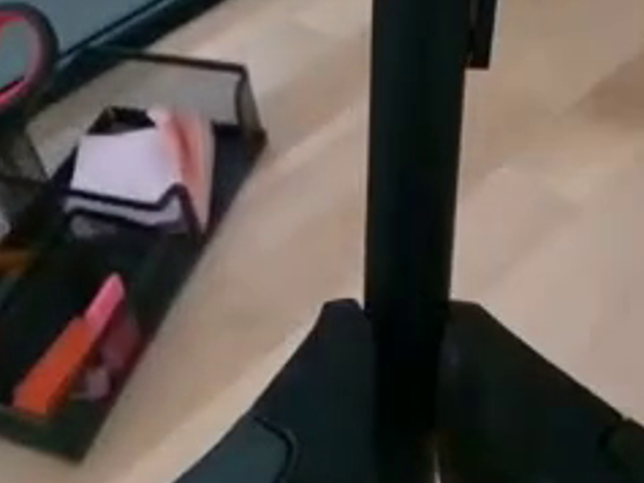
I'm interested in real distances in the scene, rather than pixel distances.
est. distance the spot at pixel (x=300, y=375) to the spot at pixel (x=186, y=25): 0.531 m
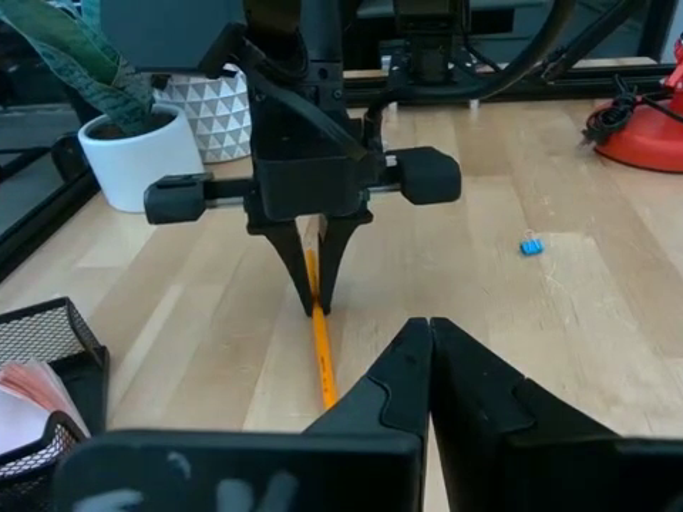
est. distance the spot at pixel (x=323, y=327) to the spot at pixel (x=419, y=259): 0.101 m
